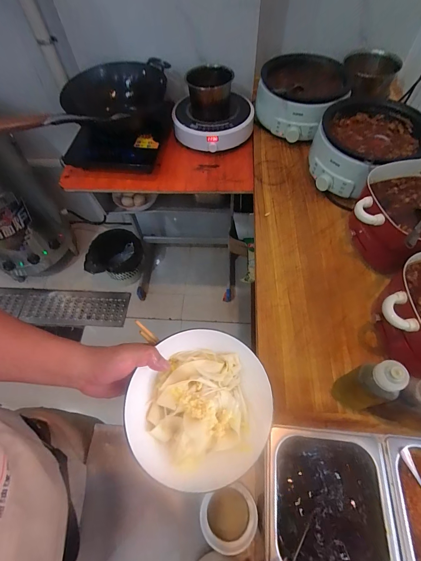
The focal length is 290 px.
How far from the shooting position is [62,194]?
154.4cm

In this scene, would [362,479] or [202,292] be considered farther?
[202,292]

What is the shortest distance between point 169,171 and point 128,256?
30.11 inches

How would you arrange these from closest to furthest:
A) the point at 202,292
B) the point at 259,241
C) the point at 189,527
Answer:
the point at 189,527 < the point at 259,241 < the point at 202,292

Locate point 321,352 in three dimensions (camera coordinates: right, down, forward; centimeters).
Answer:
(23.2, 15.1, 60.8)

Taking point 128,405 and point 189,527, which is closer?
point 128,405

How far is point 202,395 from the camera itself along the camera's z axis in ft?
1.338

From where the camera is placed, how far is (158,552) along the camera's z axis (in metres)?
0.461

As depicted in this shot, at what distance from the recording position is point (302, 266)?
2.325ft

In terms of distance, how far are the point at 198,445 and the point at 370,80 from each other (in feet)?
3.711

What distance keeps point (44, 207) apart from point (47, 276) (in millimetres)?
414

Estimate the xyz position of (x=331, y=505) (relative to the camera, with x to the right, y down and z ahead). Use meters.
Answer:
(0.169, 0.313, 0.405)

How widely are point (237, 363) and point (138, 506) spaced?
31.4cm

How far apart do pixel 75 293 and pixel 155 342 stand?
1.439m

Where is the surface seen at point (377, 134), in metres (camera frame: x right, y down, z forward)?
(0.459, -0.401, 0.799)

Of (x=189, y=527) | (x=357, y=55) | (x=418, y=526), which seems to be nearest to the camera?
(x=418, y=526)

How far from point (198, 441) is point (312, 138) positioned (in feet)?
2.947

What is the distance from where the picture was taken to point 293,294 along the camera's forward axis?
67.2 centimetres

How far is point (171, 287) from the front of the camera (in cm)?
160.9

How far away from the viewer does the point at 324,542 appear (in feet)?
1.252

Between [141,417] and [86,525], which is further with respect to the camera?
[86,525]

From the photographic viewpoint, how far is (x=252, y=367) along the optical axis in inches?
16.72

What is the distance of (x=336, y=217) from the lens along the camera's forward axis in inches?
30.99
